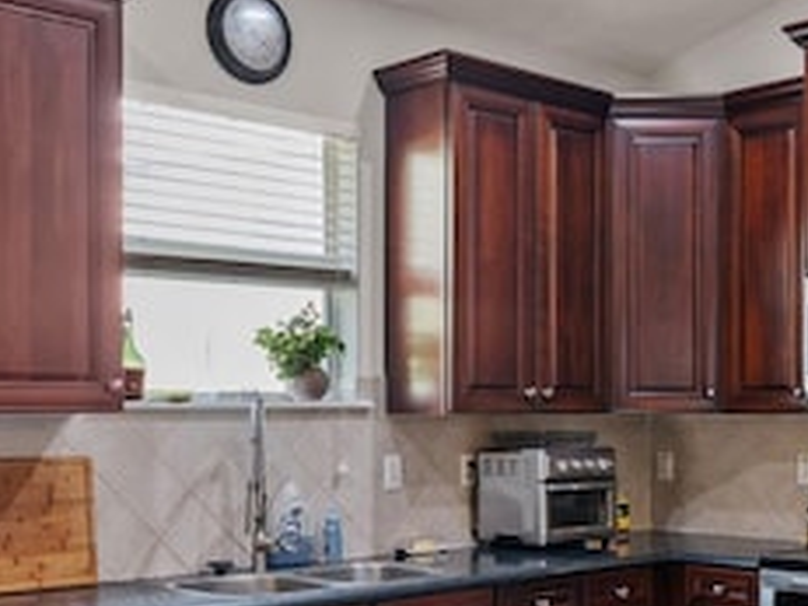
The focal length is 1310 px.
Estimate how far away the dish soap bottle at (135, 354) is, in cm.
374.6
